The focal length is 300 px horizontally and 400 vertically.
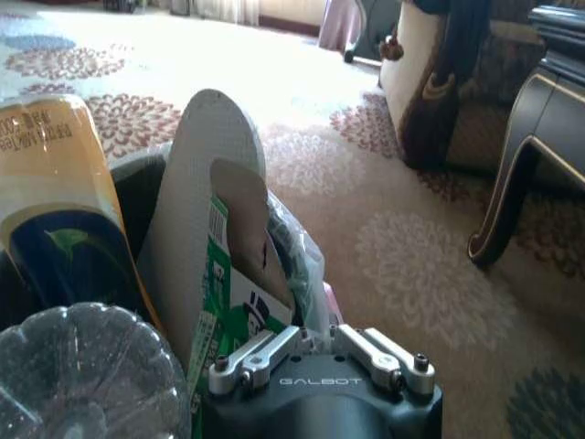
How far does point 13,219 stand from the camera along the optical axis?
170 mm

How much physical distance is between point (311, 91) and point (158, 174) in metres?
1.76

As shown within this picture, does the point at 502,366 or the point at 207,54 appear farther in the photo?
the point at 207,54

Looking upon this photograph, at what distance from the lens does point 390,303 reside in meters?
0.74

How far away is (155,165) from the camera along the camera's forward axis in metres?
0.25

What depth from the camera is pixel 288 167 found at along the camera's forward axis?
3.821ft

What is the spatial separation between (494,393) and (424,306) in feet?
0.65

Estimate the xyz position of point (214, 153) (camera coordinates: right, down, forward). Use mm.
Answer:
(-55, -36, 199)

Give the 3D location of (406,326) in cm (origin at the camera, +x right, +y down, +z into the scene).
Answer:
(26.1, 17.9, 70.2)

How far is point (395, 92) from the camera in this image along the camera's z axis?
145.6 centimetres

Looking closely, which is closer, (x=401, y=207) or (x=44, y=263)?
(x=44, y=263)

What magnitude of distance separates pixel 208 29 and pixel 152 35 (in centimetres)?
63.1

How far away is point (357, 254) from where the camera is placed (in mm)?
861

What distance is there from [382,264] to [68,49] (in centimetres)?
218.1

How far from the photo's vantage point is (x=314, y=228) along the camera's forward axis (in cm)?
91.4

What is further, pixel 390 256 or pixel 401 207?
pixel 401 207

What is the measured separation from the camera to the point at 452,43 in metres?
1.10

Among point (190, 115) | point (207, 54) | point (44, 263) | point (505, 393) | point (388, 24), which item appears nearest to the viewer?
point (44, 263)

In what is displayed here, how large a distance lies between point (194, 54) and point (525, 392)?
231.0 centimetres

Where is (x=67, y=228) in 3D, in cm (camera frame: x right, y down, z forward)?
(-14.0, 0.1, 18.0)

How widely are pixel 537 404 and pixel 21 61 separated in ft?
7.92

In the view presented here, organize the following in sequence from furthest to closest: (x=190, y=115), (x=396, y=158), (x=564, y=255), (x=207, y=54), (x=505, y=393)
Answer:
(x=207, y=54)
(x=396, y=158)
(x=564, y=255)
(x=505, y=393)
(x=190, y=115)

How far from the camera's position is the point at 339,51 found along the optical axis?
2.97 meters
